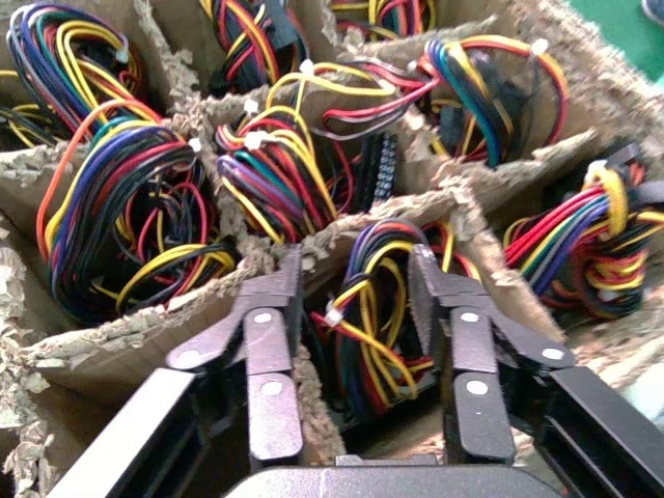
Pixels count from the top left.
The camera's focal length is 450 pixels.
**Work out how far pixel column 165, row 454 is from the camera's viewpoint. Answer in centimetres. Answer in JSON.**
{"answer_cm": 7.7}

**Tell me the distance between pixel column 78, row 183 and pixel column 436, row 144. Answer in centimetres. Answer in JSON.**
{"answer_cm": 14.6}

**which of pixel column 491, row 215 and pixel column 284, row 173 does the camera see from farther away
Answer in JSON.**
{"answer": "pixel column 491, row 215"}

**I need to know: is pixel column 295, row 117 over 10 cm from the camera? Answer in JSON.**
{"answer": true}

**Depth estimate for pixel column 78, row 183, please. Answer in centimetres. Answer in JSON.**
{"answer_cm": 14.4}

**So how far away from us is pixel column 436, row 144 in this picture, in centimetres? Answer in JSON.**
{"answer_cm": 20.7}

